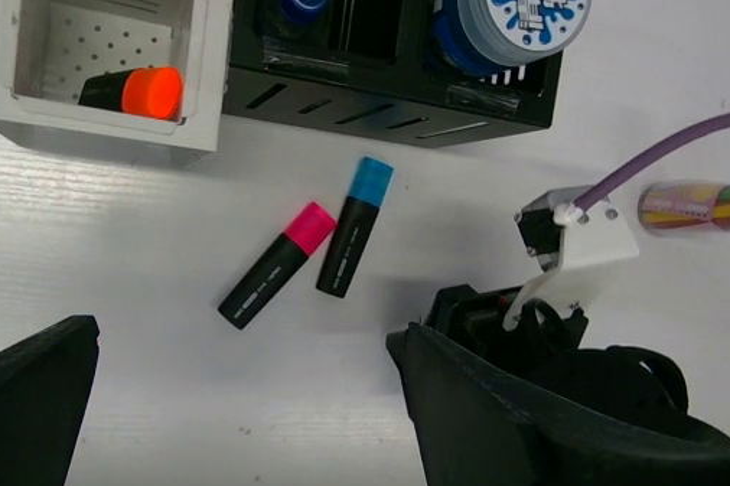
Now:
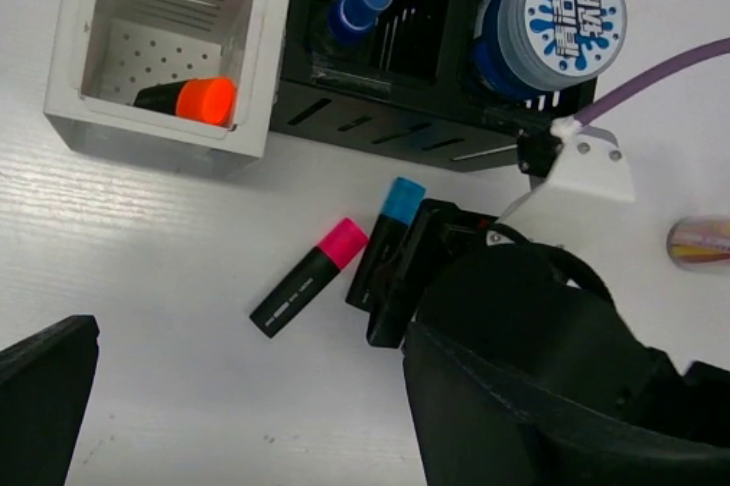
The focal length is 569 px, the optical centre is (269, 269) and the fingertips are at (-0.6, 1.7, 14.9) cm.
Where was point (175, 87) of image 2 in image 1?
[120, 78]
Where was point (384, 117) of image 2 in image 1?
[344, 99]
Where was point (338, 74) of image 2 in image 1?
[291, 58]
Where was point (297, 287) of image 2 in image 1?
[266, 277]
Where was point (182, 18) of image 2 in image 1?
[125, 0]
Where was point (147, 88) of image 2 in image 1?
[95, 77]
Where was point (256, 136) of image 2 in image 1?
[207, 129]
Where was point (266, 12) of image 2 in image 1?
out of view
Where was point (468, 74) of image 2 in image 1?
[429, 50]
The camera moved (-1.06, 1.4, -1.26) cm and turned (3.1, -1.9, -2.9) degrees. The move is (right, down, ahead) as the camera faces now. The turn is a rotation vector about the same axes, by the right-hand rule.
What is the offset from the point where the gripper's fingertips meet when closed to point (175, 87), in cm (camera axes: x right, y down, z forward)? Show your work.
Match in image 1: (120, 78)
Lens distortion: small
With the camera's turn undone = (120, 78) rotated by (-3.1, 1.9, 2.9) degrees = (151, 106)
Disparity in x = 151 - 175 = -24 px
Pixels from centre = 151 - 269 = -118 px
Depth = (focal length · move right - pixels from centre · move ahead) / disparity = (569 · (-1.06) - (-118) · (-1.26)) / (-24) = (-603.14 - 148.68) / (-24) = -751.82 / (-24) = 31.3 cm
Right of the camera = (x - centre x) · depth / focal length = (175 - 269) · 31.3 / 569 = -5.2 cm
Down from the camera = (y - centre y) · depth / focal length = (87 - 269) · 31.3 / 569 = -10.0 cm
Offset = (right, down, depth) - fingertips = (-5.2, -10.0, 31.3) - (-0.6, 1.7, 14.9) = (-4.6, -11.7, 16.4) cm
Between the fingers? no
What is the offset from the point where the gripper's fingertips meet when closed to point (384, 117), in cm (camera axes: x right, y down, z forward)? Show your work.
Match in image 1: (344, 99)
Lens distortion: small
With the camera's turn undone = (344, 99) rotated by (-3.1, 1.9, 2.9) degrees = (370, 136)
Disparity in y = 136 - 117 = 19 px
Pixels from centre = 136 - 269 = -133 px
Depth = (focal length · move down - pixels from centre · move ahead) / disparity = (569 · 1.4 - (-133) · (-1.26)) / 19 = (796.6 - 167.58) / 19 = 629.02 / 19 = 33.1 cm
Right of the camera = (x - centre x) · depth / focal length = (384 - 269) · 33.1 / 569 = 6.7 cm
Down from the camera = (y - centre y) · depth / focal length = (117 - 269) · 33.1 / 569 = -8.8 cm
Offset = (right, down, depth) - fingertips = (6.7, -8.8, 33.1) - (-0.6, 1.7, 14.9) = (7.3, -10.5, 18.2) cm
Between the fingers? no
